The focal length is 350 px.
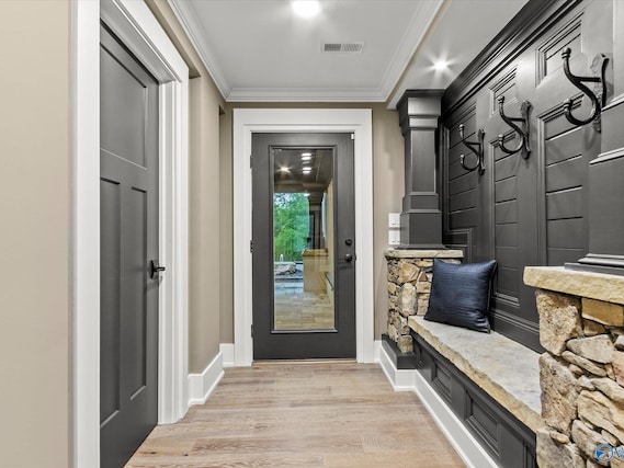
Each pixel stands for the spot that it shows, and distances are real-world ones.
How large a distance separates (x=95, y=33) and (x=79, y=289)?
0.89 m

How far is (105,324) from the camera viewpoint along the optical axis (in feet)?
5.10

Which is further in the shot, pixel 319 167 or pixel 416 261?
pixel 319 167

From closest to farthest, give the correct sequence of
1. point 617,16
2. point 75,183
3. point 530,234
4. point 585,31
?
1. point 617,16
2. point 75,183
3. point 585,31
4. point 530,234

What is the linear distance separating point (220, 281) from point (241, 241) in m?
0.39

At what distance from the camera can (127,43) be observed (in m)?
1.68

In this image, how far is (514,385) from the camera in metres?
1.36

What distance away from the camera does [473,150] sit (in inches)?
92.0

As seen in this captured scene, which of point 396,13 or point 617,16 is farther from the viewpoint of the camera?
point 396,13

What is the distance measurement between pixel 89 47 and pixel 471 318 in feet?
7.37

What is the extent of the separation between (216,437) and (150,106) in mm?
1909

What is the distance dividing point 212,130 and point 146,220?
105 centimetres

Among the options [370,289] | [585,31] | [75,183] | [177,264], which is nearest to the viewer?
[75,183]

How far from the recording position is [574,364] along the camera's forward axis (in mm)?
927

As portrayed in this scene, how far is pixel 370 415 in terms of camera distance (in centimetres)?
220

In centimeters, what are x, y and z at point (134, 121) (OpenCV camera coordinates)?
(-92, -58, 183)

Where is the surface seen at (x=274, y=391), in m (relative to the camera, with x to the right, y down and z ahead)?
(-0.27, 1.14, 2.56)

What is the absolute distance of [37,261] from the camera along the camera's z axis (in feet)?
3.32

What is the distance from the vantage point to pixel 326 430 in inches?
80.7

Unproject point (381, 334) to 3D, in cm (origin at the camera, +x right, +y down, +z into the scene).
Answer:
(62, 90, 316)

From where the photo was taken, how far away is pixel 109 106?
158cm

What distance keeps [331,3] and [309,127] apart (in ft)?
4.04

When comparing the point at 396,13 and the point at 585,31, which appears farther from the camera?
the point at 396,13
